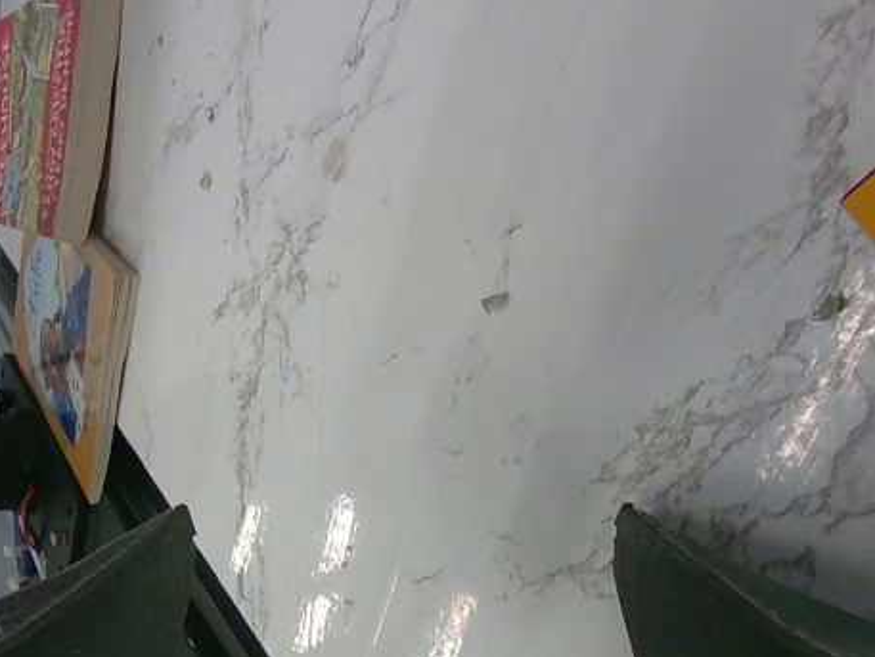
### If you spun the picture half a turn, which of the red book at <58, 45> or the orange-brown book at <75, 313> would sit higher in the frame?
the orange-brown book

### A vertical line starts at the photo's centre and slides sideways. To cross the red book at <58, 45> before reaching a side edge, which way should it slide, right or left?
left

